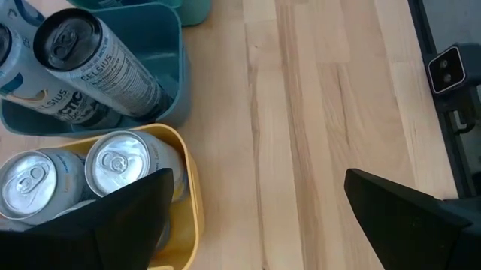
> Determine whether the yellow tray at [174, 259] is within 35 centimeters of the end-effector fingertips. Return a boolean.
True
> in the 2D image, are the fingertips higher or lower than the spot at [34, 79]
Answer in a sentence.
In the 2D image, the fingertips appear lower than the spot at [34, 79].
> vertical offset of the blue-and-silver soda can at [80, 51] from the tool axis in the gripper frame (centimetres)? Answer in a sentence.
The gripper-frame vertical offset from the gripper line to the blue-and-silver soda can at [80, 51] comes out to 5.4 centimeters up.
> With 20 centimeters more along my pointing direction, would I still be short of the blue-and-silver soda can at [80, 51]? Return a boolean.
False
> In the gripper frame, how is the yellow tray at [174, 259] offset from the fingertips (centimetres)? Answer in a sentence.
The TCP reaches the yellow tray at [174, 259] after a tool-frame translation of 8.7 centimeters left, 16.6 centimeters down and 11.2 centimeters forward.
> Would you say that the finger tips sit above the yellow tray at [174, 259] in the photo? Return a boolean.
True.
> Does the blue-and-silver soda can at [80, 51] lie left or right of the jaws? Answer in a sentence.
With the gripper as reference, the blue-and-silver soda can at [80, 51] sits to the left.
